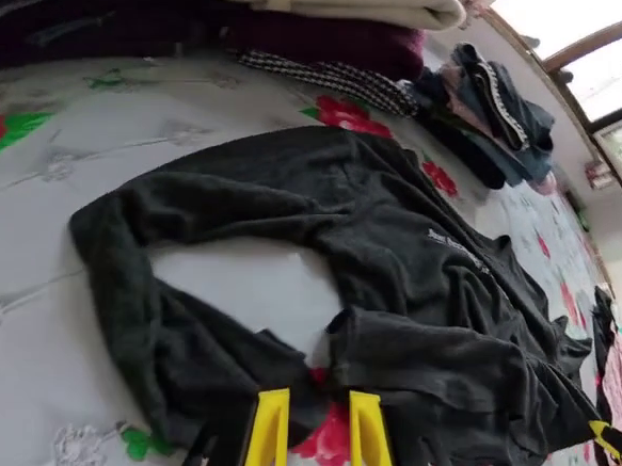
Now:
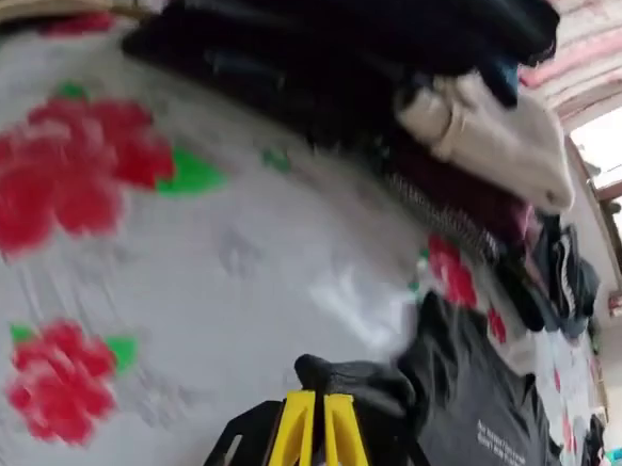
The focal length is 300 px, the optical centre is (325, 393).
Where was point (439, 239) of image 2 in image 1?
[333, 101]
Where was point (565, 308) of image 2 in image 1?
[516, 139]
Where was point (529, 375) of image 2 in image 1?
[503, 237]
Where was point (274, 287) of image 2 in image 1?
[97, 175]
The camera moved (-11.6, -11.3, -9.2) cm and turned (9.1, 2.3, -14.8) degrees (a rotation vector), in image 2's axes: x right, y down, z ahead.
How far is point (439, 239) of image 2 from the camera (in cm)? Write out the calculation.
Same point in image 1: (333, 101)
Lens distortion: too large to triangulate
Depth by eye ≈ 54.8 cm
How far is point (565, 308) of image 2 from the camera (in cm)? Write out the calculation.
Same point in image 1: (516, 139)
Lens distortion: too large to triangulate
Depth by eye ≈ 55.9 cm
